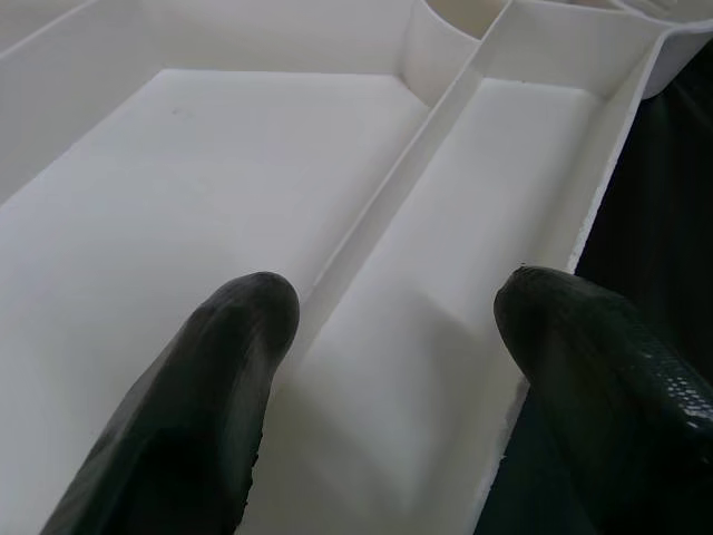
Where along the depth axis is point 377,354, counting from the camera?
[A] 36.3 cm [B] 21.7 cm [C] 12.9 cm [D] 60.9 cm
[C]

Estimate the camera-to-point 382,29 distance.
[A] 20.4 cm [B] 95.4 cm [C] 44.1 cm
[A]

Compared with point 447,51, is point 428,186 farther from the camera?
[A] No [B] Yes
[A]

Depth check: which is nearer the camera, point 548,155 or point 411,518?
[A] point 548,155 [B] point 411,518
[B]

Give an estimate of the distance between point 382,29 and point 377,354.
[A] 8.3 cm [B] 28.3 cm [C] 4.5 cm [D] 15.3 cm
[D]

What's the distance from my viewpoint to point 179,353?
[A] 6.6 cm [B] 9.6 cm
[A]

